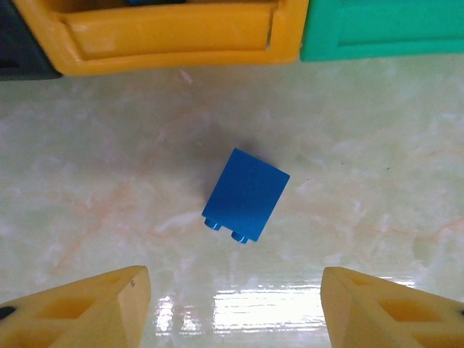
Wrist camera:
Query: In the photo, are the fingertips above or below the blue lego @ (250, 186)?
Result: below
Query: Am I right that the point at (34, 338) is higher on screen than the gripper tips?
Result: no
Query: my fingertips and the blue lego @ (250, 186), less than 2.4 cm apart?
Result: no
